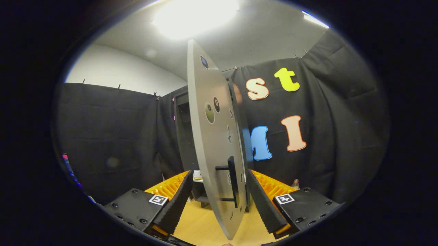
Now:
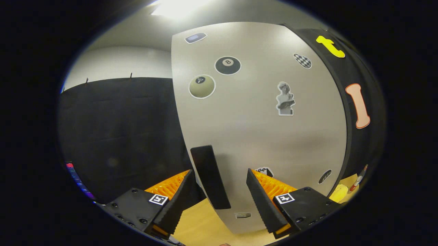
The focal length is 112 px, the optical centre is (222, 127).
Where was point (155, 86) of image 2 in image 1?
[137, 100]
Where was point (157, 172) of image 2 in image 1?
[134, 173]
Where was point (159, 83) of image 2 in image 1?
[140, 98]
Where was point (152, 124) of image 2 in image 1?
[132, 133]
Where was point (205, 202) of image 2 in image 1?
hidden
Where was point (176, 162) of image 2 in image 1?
[148, 165]
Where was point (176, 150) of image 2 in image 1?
[149, 156]
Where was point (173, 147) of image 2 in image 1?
[146, 153]
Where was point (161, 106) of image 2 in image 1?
[140, 118]
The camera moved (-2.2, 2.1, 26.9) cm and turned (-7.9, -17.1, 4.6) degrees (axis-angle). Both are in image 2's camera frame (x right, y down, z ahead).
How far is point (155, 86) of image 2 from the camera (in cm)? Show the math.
Match in image 1: (137, 100)
Lens distortion: too large to triangulate
Depth by eye ≈ 84.8 cm
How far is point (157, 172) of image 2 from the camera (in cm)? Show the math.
Match in image 1: (134, 173)
Lens distortion: too large to triangulate
Depth by eye ≈ 66.8 cm
